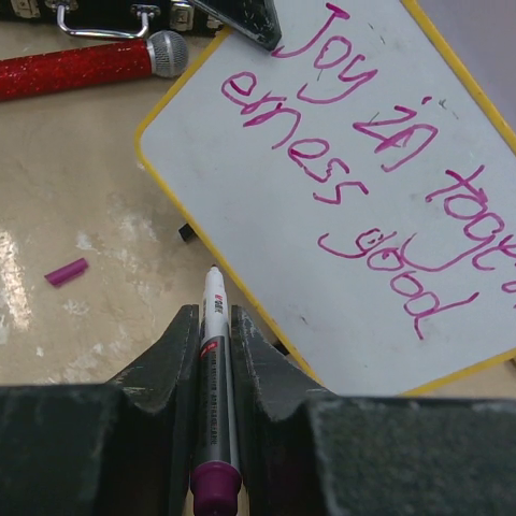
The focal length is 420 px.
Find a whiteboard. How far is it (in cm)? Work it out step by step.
Position in the image: (334, 163)
Endpoints: (238, 36), (494, 360)
Size in the image = √((494 − 238)² + (360 − 36)²) = 413 px
Actual size ≈ 28.4 cm
Depth = focal length × actual size / size in the image = 420 × 28.4 / 413 = 28.9 cm
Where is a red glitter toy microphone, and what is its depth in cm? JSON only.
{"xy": [31, 75], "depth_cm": 45.3}
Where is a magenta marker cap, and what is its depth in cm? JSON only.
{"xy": [215, 481], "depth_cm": 8.2}
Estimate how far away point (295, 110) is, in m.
0.29
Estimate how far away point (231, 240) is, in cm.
33.0
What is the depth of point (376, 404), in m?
0.03
